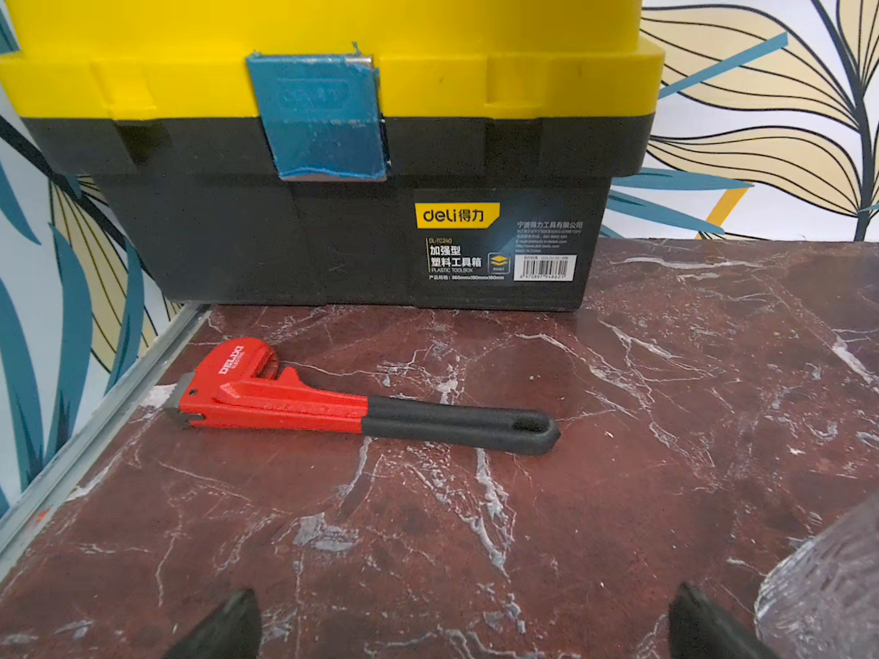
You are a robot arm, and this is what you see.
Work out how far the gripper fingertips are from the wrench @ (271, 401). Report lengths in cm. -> 18.8 cm
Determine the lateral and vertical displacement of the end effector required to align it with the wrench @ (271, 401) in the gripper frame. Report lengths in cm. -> left: 11.3 cm and down: 3.8 cm
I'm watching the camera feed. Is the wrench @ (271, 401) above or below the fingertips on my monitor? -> above
